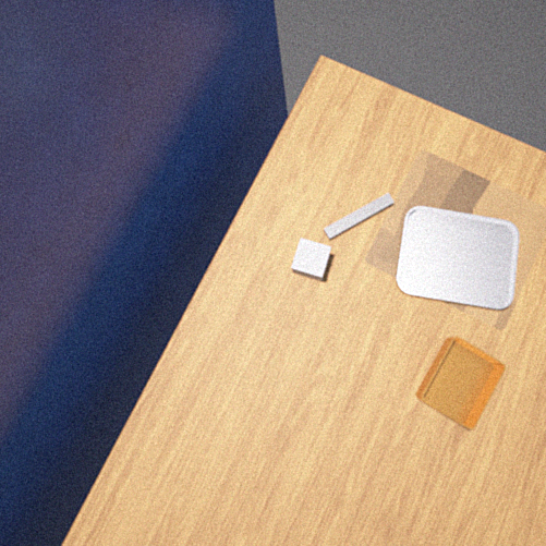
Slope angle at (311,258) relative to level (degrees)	0°
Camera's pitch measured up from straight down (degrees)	10°
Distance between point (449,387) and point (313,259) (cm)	33.0 cm
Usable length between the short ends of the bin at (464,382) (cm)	11.9 cm
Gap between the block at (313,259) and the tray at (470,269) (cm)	12.6 cm
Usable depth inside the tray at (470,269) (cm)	2.0 cm
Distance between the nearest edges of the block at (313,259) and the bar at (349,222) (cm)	2.3 cm
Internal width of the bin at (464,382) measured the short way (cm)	9.5 cm
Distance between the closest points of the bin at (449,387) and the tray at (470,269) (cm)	6.2 cm
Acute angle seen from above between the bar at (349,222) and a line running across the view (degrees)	29°
